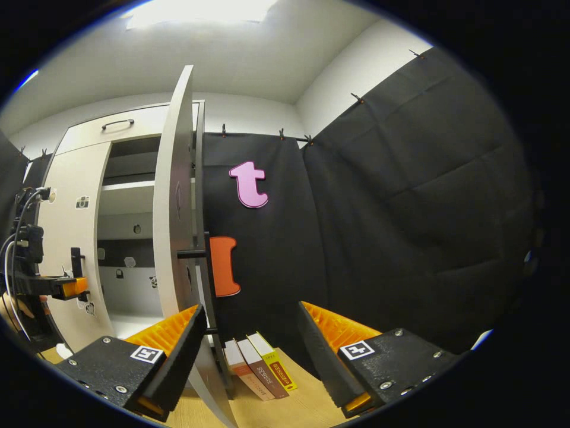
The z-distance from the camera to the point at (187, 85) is 0.208 m.
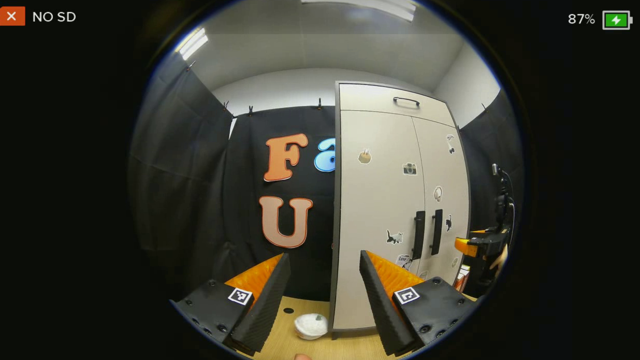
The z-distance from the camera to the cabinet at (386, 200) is 0.401 m.
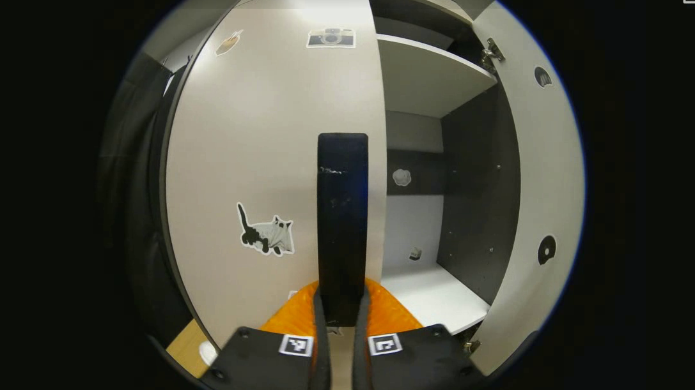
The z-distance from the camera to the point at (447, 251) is 0.414 m.
